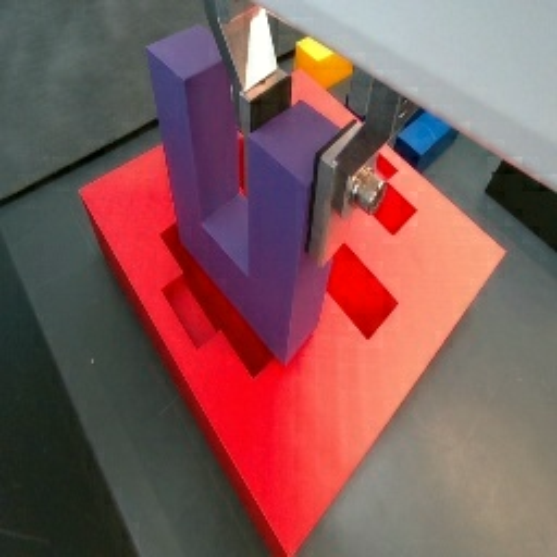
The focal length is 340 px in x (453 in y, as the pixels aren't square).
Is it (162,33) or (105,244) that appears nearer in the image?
(105,244)

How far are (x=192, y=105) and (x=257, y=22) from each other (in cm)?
4.8

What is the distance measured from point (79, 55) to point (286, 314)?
0.301 m

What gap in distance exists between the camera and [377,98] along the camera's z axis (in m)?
0.099

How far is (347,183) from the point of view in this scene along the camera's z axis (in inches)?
4.43

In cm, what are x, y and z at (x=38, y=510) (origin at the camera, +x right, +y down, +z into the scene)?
(-10.6, 7.8, 15.3)

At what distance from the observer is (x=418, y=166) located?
35.4cm

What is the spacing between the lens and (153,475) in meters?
0.215

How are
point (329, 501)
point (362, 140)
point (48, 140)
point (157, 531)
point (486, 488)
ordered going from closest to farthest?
point (362, 140) → point (329, 501) → point (157, 531) → point (486, 488) → point (48, 140)

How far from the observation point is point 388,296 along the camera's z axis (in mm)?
234

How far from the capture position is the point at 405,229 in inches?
10.16

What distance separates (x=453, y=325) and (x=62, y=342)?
276mm

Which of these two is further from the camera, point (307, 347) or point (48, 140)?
point (48, 140)

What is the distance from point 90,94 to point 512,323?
42.2cm

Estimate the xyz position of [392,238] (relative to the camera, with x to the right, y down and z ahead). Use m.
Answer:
(0.090, -0.024, 0.253)

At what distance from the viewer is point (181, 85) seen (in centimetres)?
15.4

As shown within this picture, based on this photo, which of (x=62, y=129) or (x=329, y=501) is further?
(x=62, y=129)

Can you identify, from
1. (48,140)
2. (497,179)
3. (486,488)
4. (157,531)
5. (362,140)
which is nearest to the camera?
(362,140)

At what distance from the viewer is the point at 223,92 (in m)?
0.170

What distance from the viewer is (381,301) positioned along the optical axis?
0.241 m

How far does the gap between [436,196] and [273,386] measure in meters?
0.185

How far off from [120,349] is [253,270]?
134 millimetres

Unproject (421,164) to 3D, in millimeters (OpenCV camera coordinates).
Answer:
(157, -92, 357)
